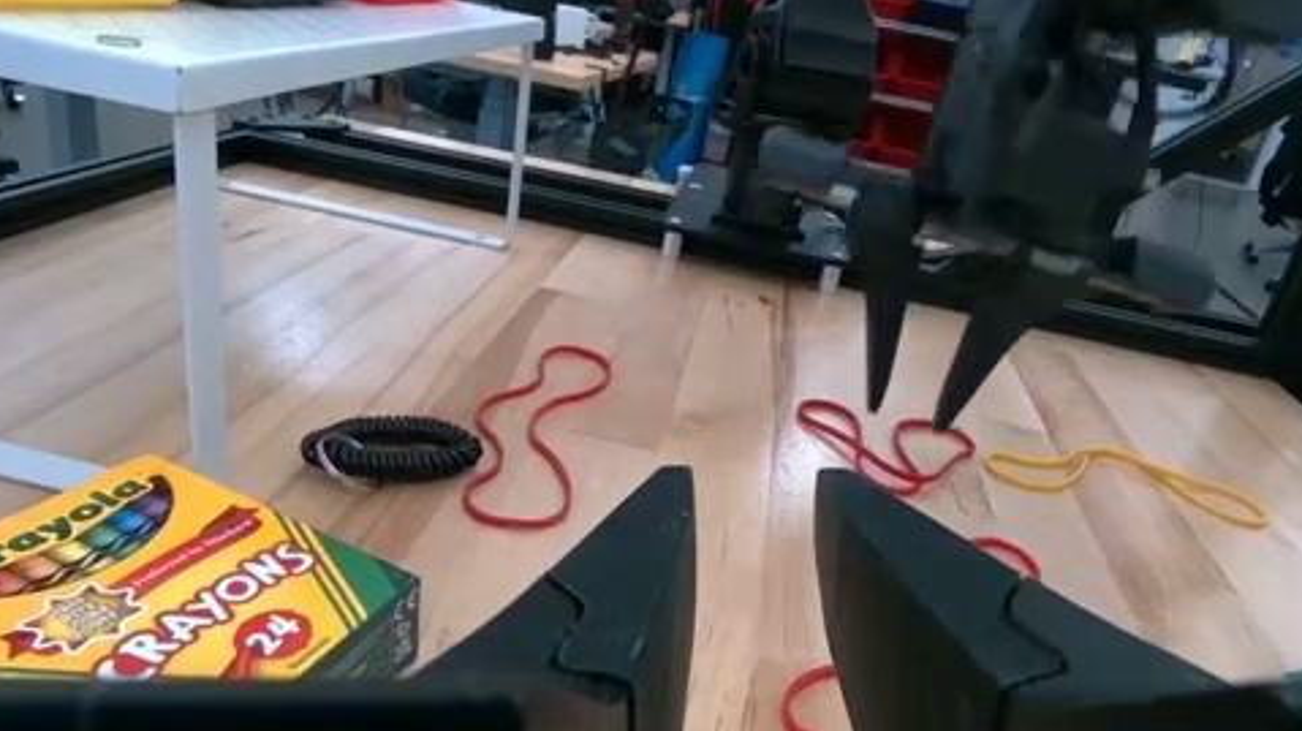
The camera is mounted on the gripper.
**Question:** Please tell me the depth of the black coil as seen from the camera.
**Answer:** 30.7 cm

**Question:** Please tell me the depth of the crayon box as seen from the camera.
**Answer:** 20.5 cm

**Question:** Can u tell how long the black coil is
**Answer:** 6.0 cm

